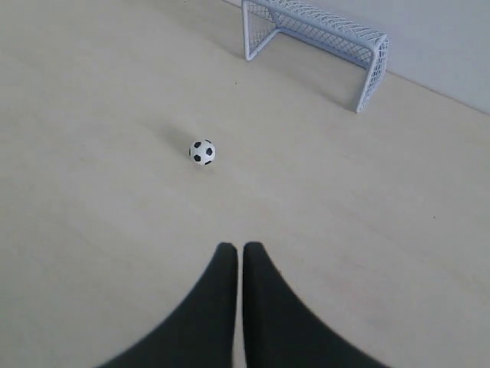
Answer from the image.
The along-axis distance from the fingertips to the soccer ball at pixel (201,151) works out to 375 millimeters.
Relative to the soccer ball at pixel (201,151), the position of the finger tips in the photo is lower.
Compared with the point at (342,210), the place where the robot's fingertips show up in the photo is lower.
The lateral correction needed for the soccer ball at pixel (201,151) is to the left.
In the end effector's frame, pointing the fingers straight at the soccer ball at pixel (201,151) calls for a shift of 51 millimeters left and 81 millimeters down.
